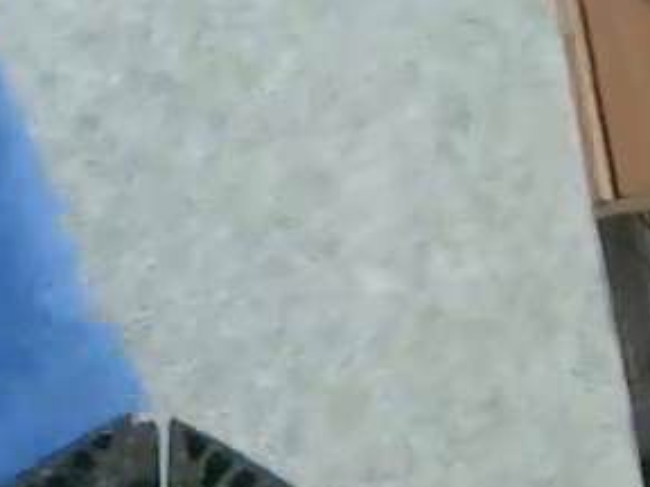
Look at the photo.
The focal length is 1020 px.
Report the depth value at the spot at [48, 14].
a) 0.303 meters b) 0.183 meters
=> a
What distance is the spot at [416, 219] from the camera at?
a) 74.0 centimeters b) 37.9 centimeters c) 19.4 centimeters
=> b
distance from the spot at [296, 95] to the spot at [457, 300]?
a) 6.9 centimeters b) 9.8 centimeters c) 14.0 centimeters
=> b
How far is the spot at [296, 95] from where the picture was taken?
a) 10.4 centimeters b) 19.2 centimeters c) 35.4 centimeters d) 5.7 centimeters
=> c
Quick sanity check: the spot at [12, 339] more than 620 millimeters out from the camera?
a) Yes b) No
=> b
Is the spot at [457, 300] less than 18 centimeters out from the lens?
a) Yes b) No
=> b
